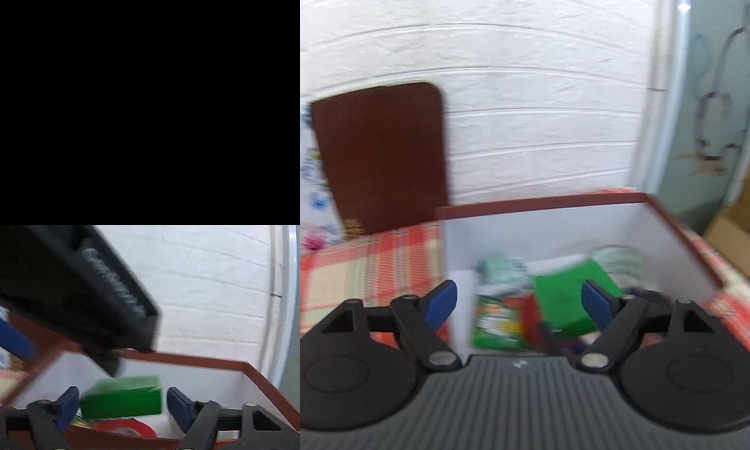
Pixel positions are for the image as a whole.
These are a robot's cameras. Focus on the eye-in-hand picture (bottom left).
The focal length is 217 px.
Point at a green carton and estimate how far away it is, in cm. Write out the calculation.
Position in the image: (122, 397)
Edge pixels: (80, 401), (162, 393)
Apparent size = sqrt((162 - 80)^2 + (401 - 393)^2) = 82 px
Physical size: about 4.8 cm
Distance = focal length * physical size / apparent size = 217 * 4.8 / 82 = 12.7 cm
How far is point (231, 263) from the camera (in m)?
0.490
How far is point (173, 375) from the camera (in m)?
0.310
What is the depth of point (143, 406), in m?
0.119
